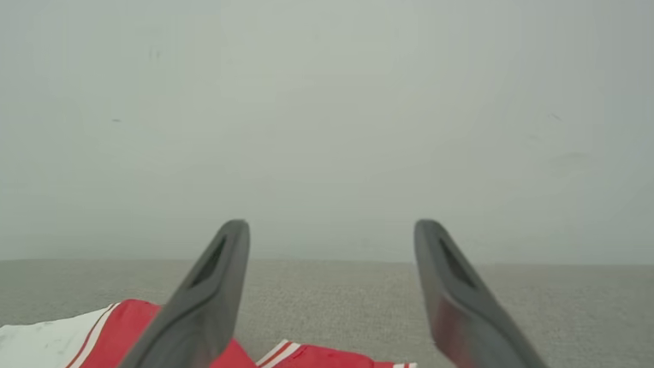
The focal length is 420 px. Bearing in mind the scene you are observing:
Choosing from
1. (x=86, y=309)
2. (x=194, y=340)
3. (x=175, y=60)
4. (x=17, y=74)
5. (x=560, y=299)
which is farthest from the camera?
(x=17, y=74)

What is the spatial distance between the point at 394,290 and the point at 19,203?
732 mm

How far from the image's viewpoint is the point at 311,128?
58.2cm

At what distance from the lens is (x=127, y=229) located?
0.715 meters

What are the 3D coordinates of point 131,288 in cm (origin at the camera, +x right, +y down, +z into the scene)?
(-21.5, 11.5, 45.0)

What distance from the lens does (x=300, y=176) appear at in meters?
0.608

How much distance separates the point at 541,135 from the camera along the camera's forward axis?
0.516m

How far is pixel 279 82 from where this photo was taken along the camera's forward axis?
571mm

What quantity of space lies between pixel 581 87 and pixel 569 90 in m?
0.013

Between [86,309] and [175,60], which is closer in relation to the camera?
[86,309]

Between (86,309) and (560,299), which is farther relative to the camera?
(86,309)

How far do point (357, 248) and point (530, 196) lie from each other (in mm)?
249

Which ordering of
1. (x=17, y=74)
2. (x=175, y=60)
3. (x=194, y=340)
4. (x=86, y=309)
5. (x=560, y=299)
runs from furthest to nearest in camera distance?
(x=17, y=74) > (x=175, y=60) > (x=86, y=309) > (x=560, y=299) > (x=194, y=340)

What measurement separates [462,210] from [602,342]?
28.7cm

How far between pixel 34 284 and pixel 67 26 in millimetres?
375

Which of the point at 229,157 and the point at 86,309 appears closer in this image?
the point at 86,309

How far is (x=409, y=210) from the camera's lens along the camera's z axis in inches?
23.04

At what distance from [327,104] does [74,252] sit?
22.10 inches

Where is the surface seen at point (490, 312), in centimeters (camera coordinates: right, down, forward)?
(3.1, 2.4, 7.8)

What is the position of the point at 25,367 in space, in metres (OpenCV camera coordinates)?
(-0.248, 0.151, 0.327)

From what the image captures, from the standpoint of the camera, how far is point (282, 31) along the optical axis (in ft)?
1.801

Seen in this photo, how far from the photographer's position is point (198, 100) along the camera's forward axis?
607mm

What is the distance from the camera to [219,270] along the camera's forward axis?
8.8 cm
